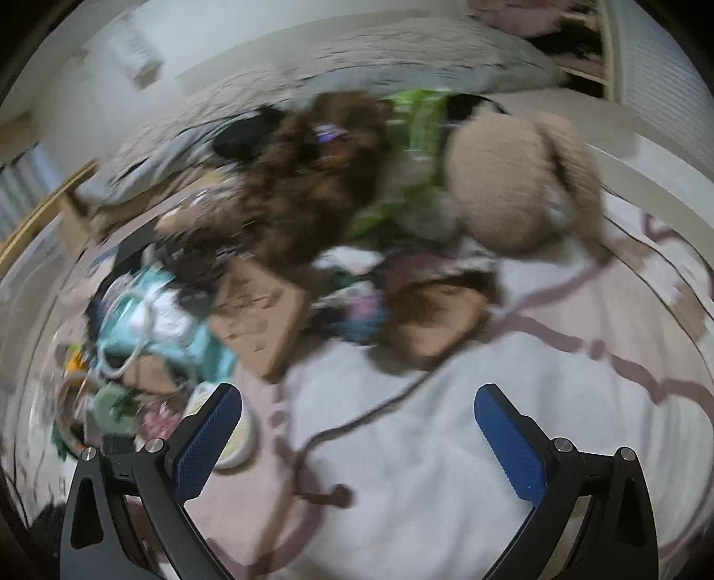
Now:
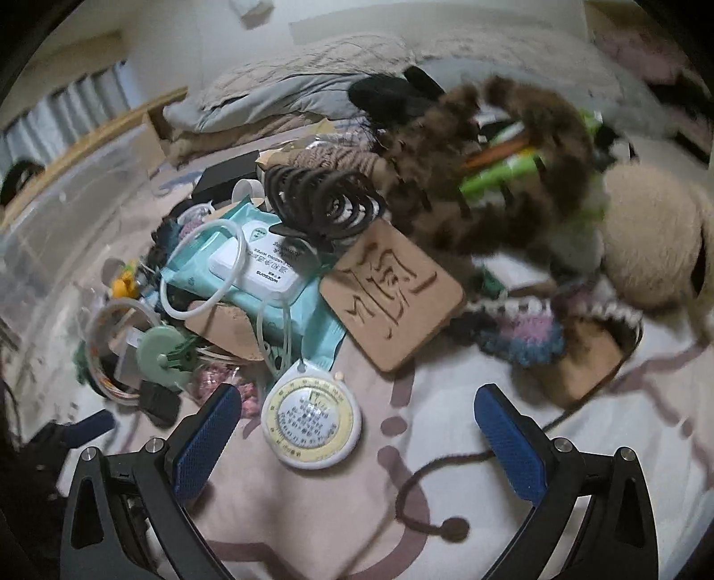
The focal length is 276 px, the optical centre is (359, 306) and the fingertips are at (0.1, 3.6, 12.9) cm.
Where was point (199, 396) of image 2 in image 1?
[146, 434]
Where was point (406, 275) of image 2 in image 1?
[262, 295]
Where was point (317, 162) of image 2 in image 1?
[194, 220]
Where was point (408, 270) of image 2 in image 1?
[264, 290]
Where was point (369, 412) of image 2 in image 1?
[260, 412]
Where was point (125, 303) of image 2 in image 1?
[77, 376]
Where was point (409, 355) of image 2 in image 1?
[275, 359]
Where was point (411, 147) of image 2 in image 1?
[255, 185]
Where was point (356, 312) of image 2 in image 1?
[234, 336]
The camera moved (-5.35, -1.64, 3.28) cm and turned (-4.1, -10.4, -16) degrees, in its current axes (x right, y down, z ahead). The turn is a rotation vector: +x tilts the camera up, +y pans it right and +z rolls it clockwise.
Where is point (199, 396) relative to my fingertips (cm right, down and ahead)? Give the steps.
In image 1: (146, 434)
Lens distortion: too large to triangulate
Depth by eye ≈ 15.1 cm
Right of the camera ≈ -10.5 cm
Down from the camera ≈ 5.9 cm
From the fingertips = (right, down, depth) - fingertips = (-10.5, 5.9, 15.1) - (0.1, 3.6, 12.9) = (-10.6, 2.3, 2.2) cm
Between the fingers? no
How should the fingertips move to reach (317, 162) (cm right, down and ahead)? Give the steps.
In image 1: (194, 220)
Lens distortion: too large to triangulate
Depth by eye ≈ 21.8 cm
Right of the camera ≈ -3.8 cm
Down from the camera ≈ -12.7 cm
From the fingertips = (right, down, depth) - fingertips = (-3.8, -12.7, 21.8) - (0.1, 3.6, 12.9) = (-3.9, -16.3, 8.9) cm
Between the fingers? no
